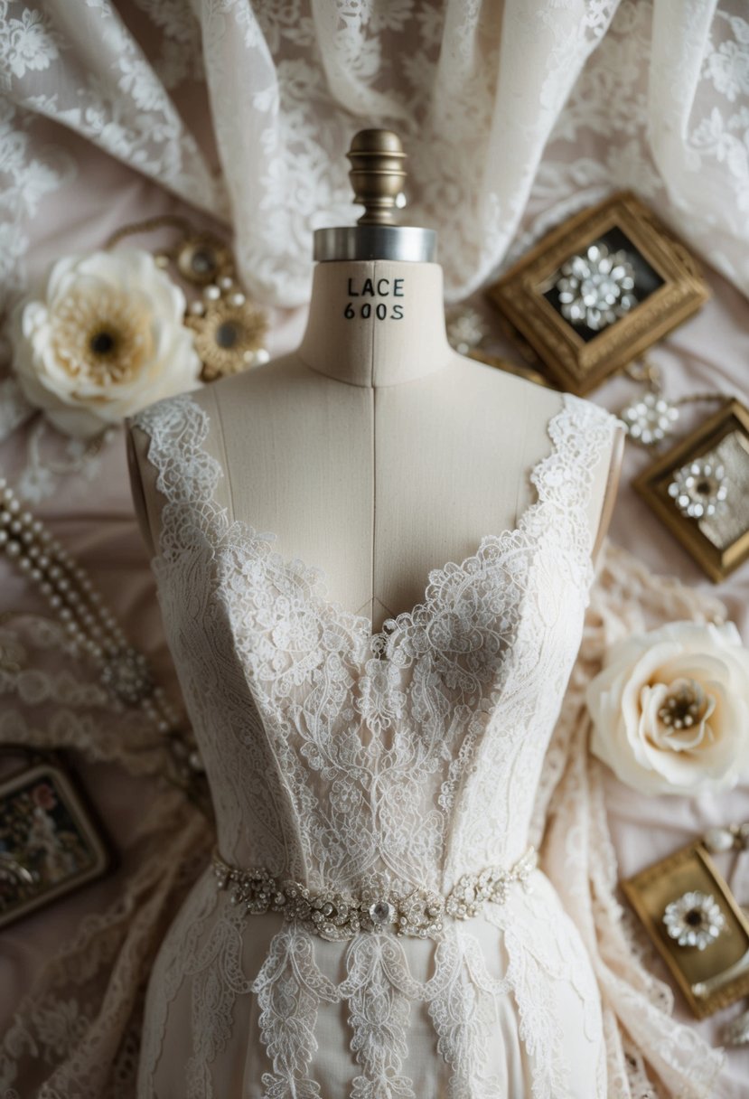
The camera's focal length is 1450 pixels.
<question>Along the viewing direction, how far away is the beaded belt? Give it in millimeters. Roughly is fine. Number only.</question>
<answer>1086</answer>
<question>Point (643, 299) nearer to the lens than point (251, 925)? (Y/N)</question>
<answer>N.</answer>
<question>Estimate, in the real 3D scene, the distance from the lace bodice at (377, 699) to the beaded belt at (369, 900). Give it in millimeters. Roughly is fine. Number only.</question>
<answer>153</answer>
<question>the depth at the lace bodice? Give it in millimeters. Roughly is fine. Number only.</question>
<answer>1068</answer>
<question>In this image, which is closer: point (468, 388) or point (100, 665)?</question>
<answer>point (468, 388)</answer>
<question>Range to the dress form mannequin? Give it in millimeters. Roughly is fine. Number only.</question>
<answer>1134</answer>
<question>Taking depth into account, what's the distance between point (643, 299) and the dress form mannequin at (376, 440)? Give it in millimeters. Roughly is fine. Number only.</question>
<answer>384</answer>
<question>Tell me how far it is between point (251, 925) and point (468, 388). Give it in millimeters. Roughly is fine. Number only.</question>
<answer>451</answer>
